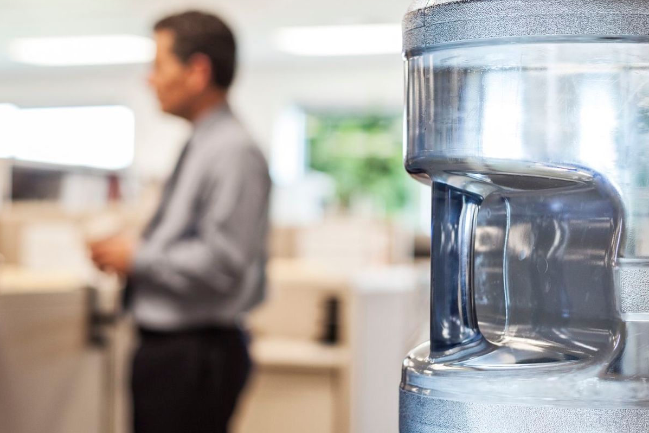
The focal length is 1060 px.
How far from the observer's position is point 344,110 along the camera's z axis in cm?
1041

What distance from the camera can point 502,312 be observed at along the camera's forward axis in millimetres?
780

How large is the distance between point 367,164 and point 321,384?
660 centimetres

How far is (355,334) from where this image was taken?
3946 mm

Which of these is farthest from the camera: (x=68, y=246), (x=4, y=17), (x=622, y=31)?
(x=4, y=17)

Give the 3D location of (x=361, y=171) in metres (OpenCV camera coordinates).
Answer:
(0.36, -0.44, 10.41)

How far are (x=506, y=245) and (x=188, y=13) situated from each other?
5.48 ft

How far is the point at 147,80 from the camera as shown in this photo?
7.80ft

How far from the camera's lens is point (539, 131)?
27.4 inches

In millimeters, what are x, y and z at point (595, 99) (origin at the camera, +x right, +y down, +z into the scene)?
(177, -76, 703)

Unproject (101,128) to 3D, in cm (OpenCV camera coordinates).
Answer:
(-228, -90, 1082)

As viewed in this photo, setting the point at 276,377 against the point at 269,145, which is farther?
the point at 269,145

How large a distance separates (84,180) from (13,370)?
3.00m

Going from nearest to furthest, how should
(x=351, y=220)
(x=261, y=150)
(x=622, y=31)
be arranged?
(x=622, y=31) → (x=261, y=150) → (x=351, y=220)

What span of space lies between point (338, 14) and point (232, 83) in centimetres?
542

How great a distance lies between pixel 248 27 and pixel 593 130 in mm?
7612

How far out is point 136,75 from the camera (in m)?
10.5

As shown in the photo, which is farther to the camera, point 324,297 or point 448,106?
point 324,297

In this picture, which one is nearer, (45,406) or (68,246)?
(45,406)

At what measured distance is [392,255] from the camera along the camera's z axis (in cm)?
476

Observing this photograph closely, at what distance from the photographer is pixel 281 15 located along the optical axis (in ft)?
25.2

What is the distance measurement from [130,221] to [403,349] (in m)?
1.25

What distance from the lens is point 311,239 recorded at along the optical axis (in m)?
4.71
